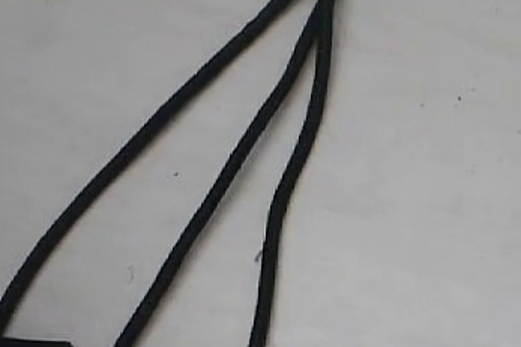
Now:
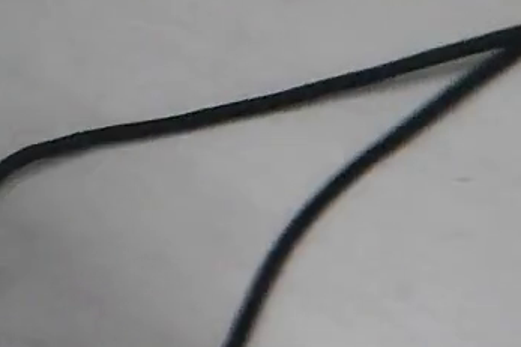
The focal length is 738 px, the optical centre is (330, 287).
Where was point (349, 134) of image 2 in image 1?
[91, 153]
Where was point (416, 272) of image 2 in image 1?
[152, 257]
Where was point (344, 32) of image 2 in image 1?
[81, 68]
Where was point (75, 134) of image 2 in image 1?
out of view
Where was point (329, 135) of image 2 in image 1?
[75, 157]
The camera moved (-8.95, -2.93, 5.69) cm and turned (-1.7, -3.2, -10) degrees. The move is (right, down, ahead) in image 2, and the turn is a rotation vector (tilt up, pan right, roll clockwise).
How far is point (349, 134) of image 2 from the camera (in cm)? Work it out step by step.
Match in image 1: (91, 153)
Lens distortion: small
Without the rotation = (91, 153) rotated by (1.7, 3.2, 10) degrees = (163, 97)
Disparity in x = 163 − 349 = -186 px
Pixels from centre = 163 − 330 = -167 px
Depth = (focal length × move right − pixels from centre × move ahead) / disparity = (738 × (-8.95) − (-167) × 5.69) / (-186) = (-6605.1 − (-950.23)) / (-186) = -5654.87 / (-186) = 30.4 cm
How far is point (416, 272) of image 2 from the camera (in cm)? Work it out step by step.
Match in image 1: (152, 257)
Lens distortion: small
Without the rotation = (152, 257) rotated by (1.7, 3.2, 10) degrees = (204, 209)
Disparity in x = 204 − 416 = -212 px
Pixels from centre = 204 − 330 = -126 px
Depth = (focal length × move right − pixels from centre × move ahead) / disparity = (738 × (-8.95) − (-126) × 5.69) / (-212) = (-6605.1 − (-716.94)) / (-212) = -5888.16 / (-212) = 27.8 cm
